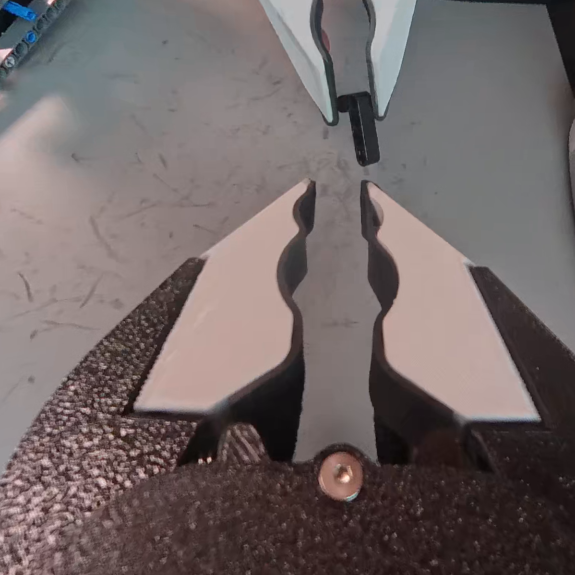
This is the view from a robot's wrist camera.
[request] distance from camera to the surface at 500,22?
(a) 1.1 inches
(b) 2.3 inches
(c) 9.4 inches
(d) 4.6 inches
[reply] (c)
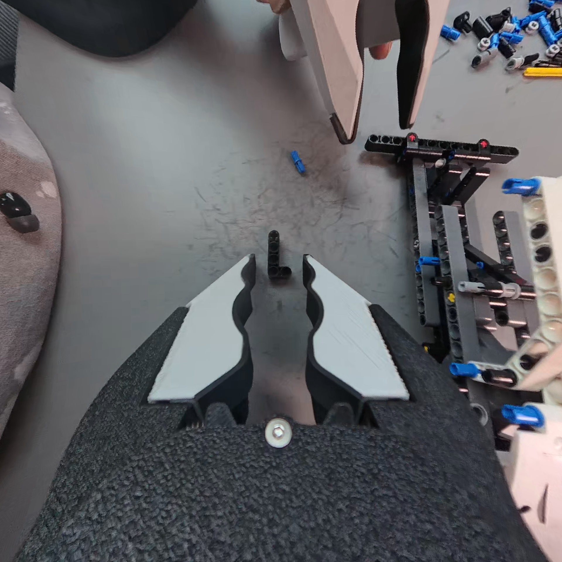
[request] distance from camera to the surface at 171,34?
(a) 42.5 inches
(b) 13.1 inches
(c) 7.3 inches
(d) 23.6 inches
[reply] (c)
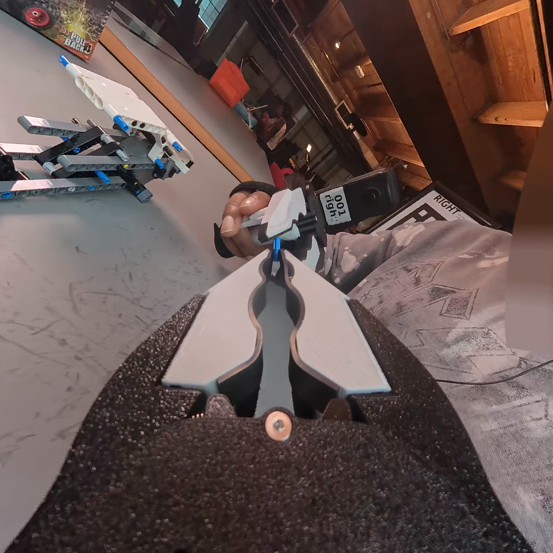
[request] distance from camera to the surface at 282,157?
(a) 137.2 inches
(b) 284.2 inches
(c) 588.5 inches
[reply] (a)
